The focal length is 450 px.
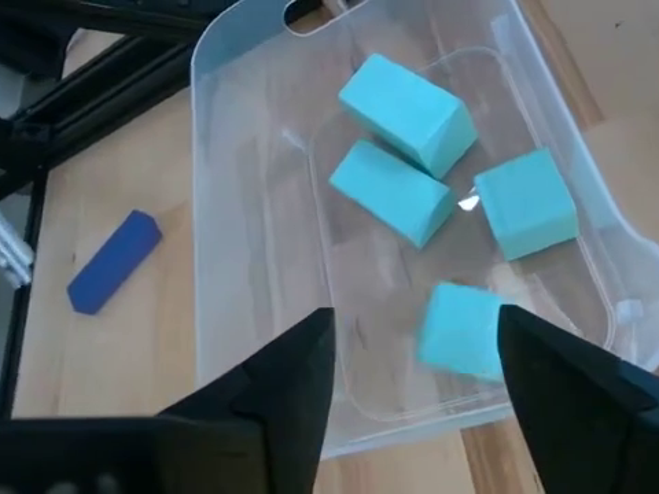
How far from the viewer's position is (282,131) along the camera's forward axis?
0.289 meters

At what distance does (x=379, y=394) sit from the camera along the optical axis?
19.9cm

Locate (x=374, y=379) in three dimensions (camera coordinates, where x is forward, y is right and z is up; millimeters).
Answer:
(202, 21, -61)

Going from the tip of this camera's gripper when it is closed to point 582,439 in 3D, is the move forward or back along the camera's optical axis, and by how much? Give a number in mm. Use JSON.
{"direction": "back", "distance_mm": 41}

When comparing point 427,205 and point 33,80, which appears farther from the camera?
point 33,80

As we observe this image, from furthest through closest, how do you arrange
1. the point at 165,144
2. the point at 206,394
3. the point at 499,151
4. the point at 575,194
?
the point at 165,144 > the point at 499,151 > the point at 575,194 > the point at 206,394

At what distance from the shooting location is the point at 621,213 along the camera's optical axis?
6.63 inches

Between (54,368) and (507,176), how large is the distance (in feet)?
1.075

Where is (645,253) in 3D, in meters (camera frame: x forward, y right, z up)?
(0.159, 0.123, -0.002)

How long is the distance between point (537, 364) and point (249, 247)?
0.211m

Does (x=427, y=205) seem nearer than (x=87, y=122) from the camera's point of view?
Yes

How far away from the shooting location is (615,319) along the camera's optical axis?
158 mm

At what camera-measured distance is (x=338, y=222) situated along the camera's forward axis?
242 millimetres

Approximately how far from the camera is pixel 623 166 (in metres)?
0.174

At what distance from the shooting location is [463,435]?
0.573 ft

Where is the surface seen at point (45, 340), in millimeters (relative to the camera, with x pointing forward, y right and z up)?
(347, -205, -69)

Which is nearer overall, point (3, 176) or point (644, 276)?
point (644, 276)

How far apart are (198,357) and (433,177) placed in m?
0.166

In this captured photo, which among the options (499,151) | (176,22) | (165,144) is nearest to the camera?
(499,151)

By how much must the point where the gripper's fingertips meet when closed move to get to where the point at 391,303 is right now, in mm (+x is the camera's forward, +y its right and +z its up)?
(103, 7, -8)

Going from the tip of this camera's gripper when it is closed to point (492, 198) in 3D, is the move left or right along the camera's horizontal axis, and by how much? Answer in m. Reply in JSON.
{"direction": "right", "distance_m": 0.039}

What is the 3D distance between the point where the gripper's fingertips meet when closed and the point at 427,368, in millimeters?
93

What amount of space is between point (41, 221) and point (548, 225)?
0.415 meters

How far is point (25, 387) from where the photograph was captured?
341 millimetres

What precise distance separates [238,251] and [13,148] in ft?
0.849

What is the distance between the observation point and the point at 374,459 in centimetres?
19.1

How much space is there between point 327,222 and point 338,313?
5.2 centimetres
